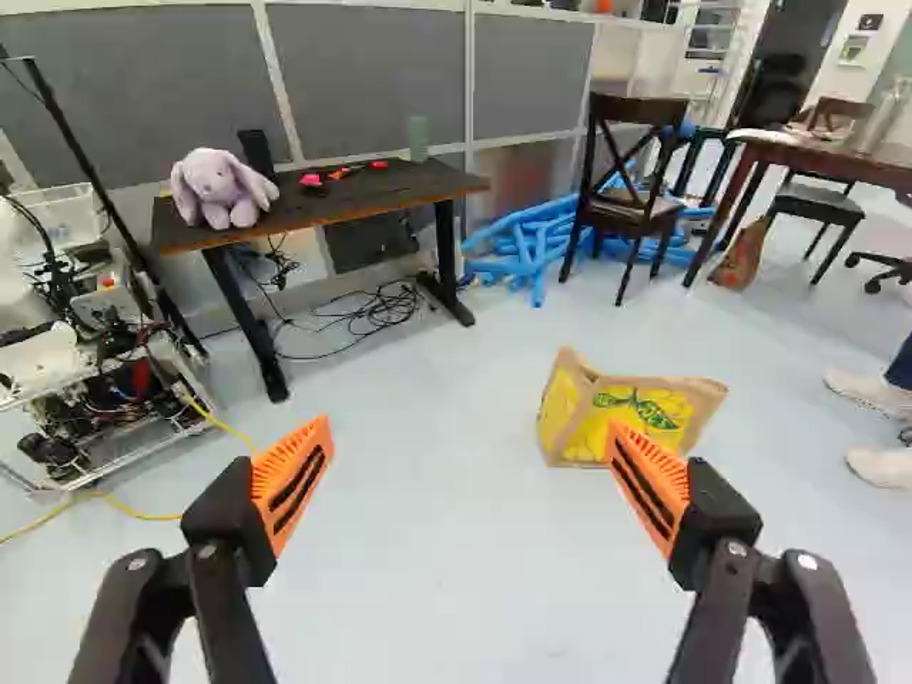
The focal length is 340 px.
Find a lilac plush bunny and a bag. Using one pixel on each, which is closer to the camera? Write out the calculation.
Lilac plush bunny: at (210, 184), depth ≈ 86.2 cm
Bag: at (670, 409), depth ≈ 102.5 cm
Compare the depths: 86.2 < 102.5
Closer: lilac plush bunny
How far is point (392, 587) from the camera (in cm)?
85.2
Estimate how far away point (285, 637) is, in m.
0.772
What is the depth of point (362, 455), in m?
1.141
